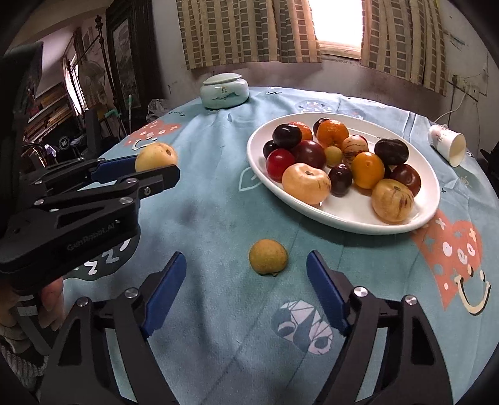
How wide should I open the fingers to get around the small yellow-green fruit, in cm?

Around 3.0 cm across.

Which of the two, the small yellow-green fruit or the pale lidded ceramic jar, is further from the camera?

The pale lidded ceramic jar lies farther out.

